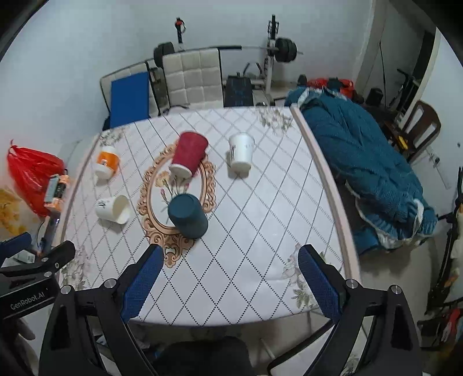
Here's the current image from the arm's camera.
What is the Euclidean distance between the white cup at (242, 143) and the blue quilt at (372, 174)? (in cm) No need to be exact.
92

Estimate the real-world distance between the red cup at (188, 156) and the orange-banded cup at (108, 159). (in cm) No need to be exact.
26

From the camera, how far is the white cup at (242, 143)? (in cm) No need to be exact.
43

